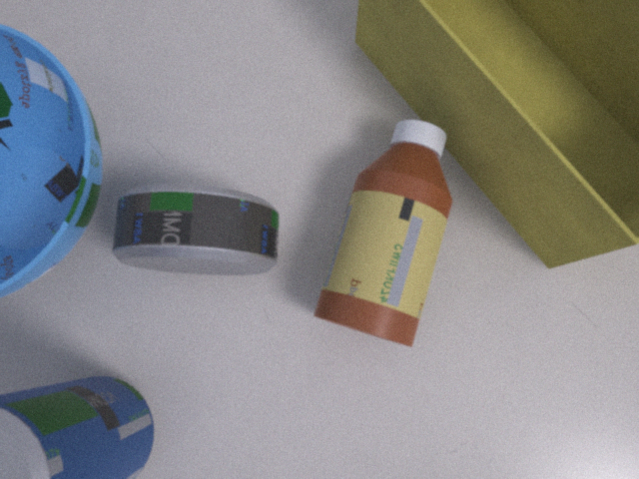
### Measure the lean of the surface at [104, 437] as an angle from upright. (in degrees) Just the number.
0

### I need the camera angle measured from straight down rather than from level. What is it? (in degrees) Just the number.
10

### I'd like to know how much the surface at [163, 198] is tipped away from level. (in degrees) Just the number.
9

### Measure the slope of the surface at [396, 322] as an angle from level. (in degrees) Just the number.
30

